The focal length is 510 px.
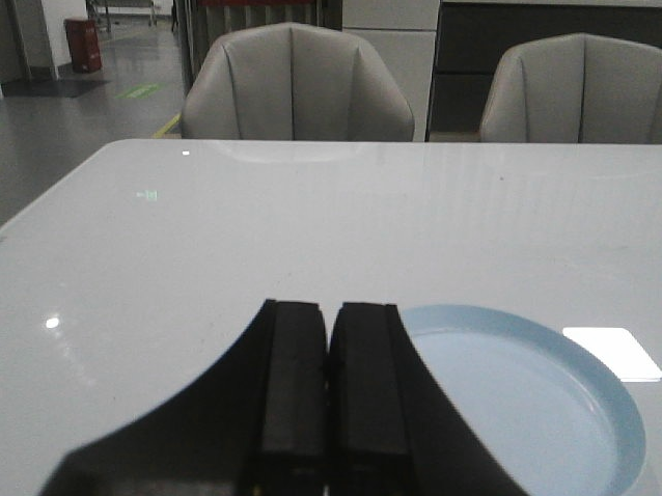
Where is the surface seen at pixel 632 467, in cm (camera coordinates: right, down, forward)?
(17.6, 12.8, 30.5)

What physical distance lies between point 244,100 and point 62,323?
30.70 inches

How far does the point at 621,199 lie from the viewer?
2.215 ft

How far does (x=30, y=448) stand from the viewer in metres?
0.31

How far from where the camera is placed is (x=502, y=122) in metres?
0.99

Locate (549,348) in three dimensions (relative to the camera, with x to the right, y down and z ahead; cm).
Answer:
(16.5, 7.5, 39.0)

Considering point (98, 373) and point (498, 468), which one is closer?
point (498, 468)

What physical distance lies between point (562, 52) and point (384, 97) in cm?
38.0

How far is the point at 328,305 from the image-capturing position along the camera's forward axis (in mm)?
448

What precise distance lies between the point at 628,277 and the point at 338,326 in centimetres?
48.4

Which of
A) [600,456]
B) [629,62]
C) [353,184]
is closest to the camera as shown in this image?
[600,456]

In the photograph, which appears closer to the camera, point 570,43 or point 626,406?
point 626,406

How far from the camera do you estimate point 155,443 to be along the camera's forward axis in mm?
68

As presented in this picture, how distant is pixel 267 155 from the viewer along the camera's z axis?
82.5 cm

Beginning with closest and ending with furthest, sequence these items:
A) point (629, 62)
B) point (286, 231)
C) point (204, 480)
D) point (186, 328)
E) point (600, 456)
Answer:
point (204, 480) → point (600, 456) → point (186, 328) → point (286, 231) → point (629, 62)

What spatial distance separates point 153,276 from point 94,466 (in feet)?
1.47

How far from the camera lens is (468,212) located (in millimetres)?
631

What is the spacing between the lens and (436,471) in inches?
2.74

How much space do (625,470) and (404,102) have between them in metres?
0.88

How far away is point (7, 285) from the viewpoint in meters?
0.47

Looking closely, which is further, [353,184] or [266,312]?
[353,184]

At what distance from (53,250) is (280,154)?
39.7 cm

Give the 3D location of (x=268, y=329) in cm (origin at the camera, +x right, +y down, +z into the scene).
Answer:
(-1.2, 1.6, 10.2)
